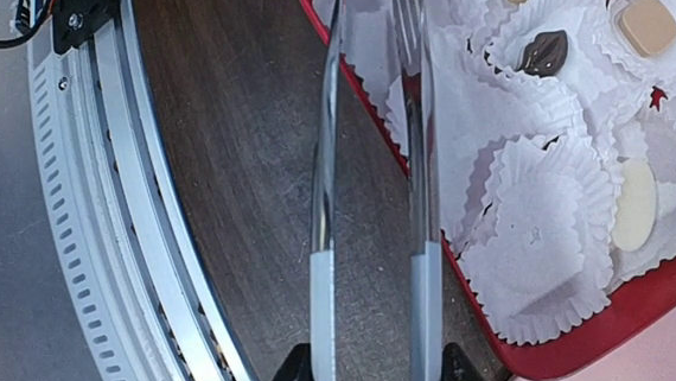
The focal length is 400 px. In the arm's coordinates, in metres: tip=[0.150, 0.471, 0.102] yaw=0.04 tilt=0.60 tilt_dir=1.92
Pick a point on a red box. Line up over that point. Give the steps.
Red box: at (550, 359)
Where the gripper would land: (415, 292)
Gap right in the image ≈ 0.055 m
Gap up in the image ≈ -0.019 m
Image right, in the arm's axes = (cos(yaw), sin(yaw)) = (cos(0.04), sin(0.04)) = (0.999, 0.040)
Image up, in the arm's axes = (-sin(yaw), cos(yaw)) = (-0.040, 0.999)
Move = gap right * image right + gap up * image up = 0.055 * (0.999, 0.040) + (-0.019) * (-0.040, 0.999) = (0.056, -0.017) m
New position = tip + move = (0.150, 0.471) + (0.056, -0.017) = (0.206, 0.454) m
Length of the move = sqrt(0.056^2 + (-0.017)^2) = 0.059 m
Lined up already (within 0.02 m)? 0.059 >= 0.02, so no
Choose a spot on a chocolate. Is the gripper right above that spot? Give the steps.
Chocolate: at (546, 54)
Where the gripper would land: (415, 292)
Gap right in the image ≈ 0.064 m
Gap up in the image ≈ 0.104 m
Image right, in the arm's axes = (cos(yaw), sin(yaw)) = (cos(0.04), sin(0.04)) = (0.999, 0.040)
Image up, in the arm's axes = (-sin(yaw), cos(yaw)) = (-0.040, 0.999)
Move = gap right * image right + gap up * image up = 0.064 * (0.999, 0.040) + 0.104 * (-0.040, 0.999) = (0.060, 0.106) m
New position = tip + move = (0.150, 0.471) + (0.060, 0.106) = (0.210, 0.577) m
Length of the move = sqrt(0.060^2 + 0.106^2) = 0.122 m
Lined up (within 0.02 m)? 0.122 >= 0.02, so no
